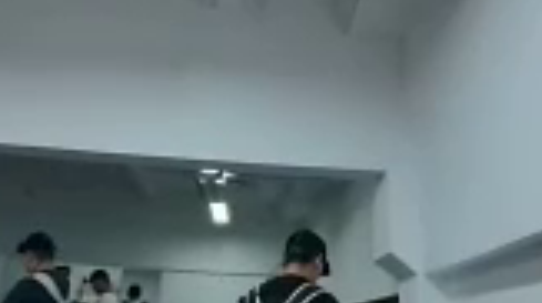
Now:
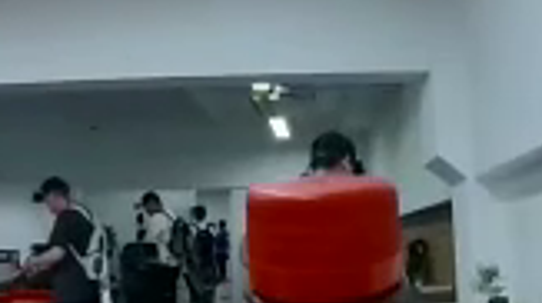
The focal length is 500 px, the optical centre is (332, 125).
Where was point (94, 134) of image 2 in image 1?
[28, 200]
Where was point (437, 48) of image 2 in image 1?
[392, 150]
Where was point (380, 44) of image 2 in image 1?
[339, 142]
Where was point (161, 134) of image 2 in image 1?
[94, 207]
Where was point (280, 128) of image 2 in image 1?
[220, 213]
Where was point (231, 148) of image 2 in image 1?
[161, 228]
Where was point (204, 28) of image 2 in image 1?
[173, 111]
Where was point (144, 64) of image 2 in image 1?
[109, 141]
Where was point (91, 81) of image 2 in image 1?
[53, 151]
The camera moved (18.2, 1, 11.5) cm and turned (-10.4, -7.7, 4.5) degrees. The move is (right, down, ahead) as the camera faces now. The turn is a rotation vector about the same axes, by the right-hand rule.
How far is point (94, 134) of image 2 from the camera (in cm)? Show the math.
In image 1: (28, 200)
Lens distortion: too large to triangulate
Depth by eye ≈ 578.4 cm
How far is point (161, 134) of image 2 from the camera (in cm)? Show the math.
In image 1: (94, 207)
Lens distortion: too large to triangulate
Depth by eye ≈ 578.7 cm
